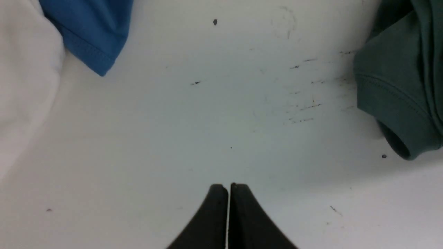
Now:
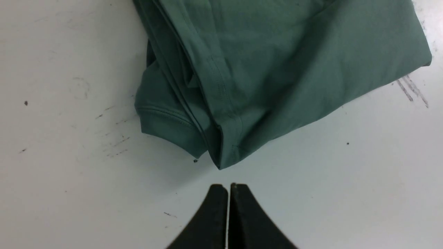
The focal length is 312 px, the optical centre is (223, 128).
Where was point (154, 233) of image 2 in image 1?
[312, 226]
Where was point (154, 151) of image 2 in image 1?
[343, 131]
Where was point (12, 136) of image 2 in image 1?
[188, 60]
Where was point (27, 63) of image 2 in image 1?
out of view
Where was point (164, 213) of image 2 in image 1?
[331, 206]
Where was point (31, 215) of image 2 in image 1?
[185, 163]
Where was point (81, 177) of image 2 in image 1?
[253, 136]
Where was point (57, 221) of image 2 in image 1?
[212, 178]
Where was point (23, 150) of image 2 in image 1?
[197, 81]
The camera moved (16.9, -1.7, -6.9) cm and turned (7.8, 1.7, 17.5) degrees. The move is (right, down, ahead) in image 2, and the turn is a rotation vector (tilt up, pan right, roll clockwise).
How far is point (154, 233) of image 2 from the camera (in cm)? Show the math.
Same point in image 1: (312, 226)
Lens distortion: small
With the camera's turn undone = (312, 226) rotated by (-7.8, -1.7, -17.5) degrees = (339, 241)
Shift in x = 339 - 154 = 185 px
Pixels from centre = 339 - 223 = 116 px
Depth = (focal length * move right - pixels from centre * move ahead) / shift = (312 * 16.9 - 116 * (-6.9)) / 185 = (5272.8 - (-800.4)) / 185 = 6073.2 / 185 = 32.8 cm
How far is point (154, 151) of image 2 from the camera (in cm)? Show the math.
Same point in image 1: (343, 131)
Lens distortion: small
With the camera's turn undone = (343, 131) rotated by (-7.8, -1.7, -17.5) degrees = (335, 138)
Shift in x = 335 - 154 = 181 px
Pixels from centre = 335 - 223 = 112 px
Depth = (focal length * move right - pixels from centre * move ahead) / shift = (312 * 16.9 - 112 * (-6.9)) / 181 = (5272.8 - (-772.8)) / 181 = 6045.6 / 181 = 33.4 cm
